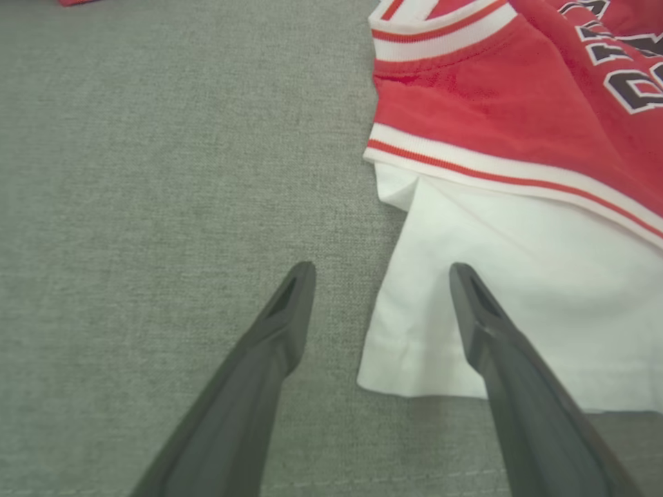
Camera distance of the spot at (x=80, y=409)? Measure in millimetres. Number only. 108
What's the depth to the spot at (x=361, y=226)? Measure in millimetres. Number only. 133
how far is the sleeve near (x=517, y=295) from the spot at (x=159, y=103) in real life
Measure in millimetres. Number only. 172
How far from the camera would you say the sleeve near (x=517, y=295) is? Measure in millimetres. Number only. 115
I need to know: is the spot at (x=21, y=418) over 79 millimetres from the camera? yes
Tell me how far into the scene the spot at (x=159, y=103) sits, measured from the camera. Measure in millimetres. Number only. 160
what is distance of the spot at (x=547, y=43) to the camera
Measure in millimetres. Number only. 150
Report the point-to-point distance between the spot at (x=21, y=418) and the spot at (x=361, y=226). Measure in millimetres. Number only. 127
